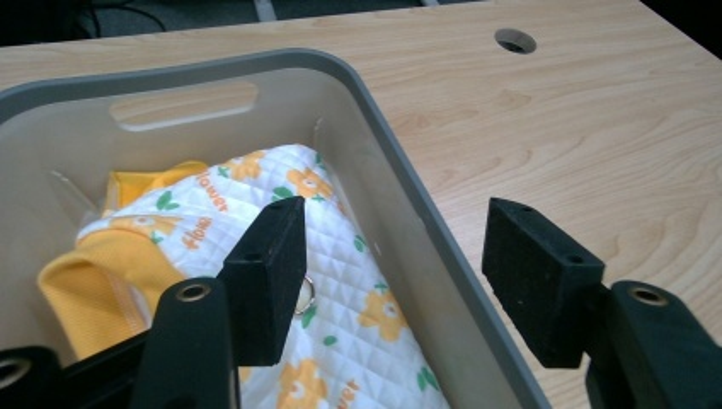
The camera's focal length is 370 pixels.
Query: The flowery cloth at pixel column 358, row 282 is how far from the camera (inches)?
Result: 7.9 in
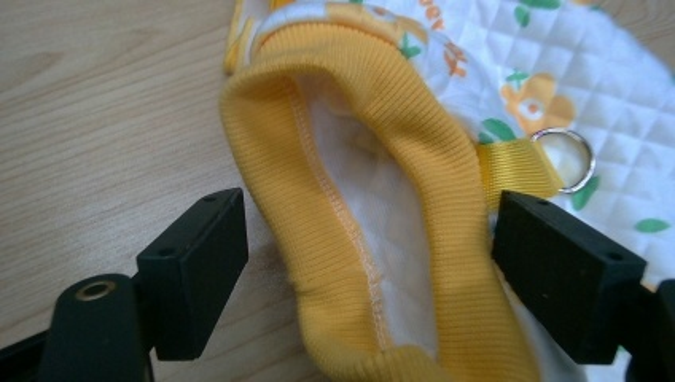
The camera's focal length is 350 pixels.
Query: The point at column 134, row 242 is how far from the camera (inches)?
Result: 4.3 in
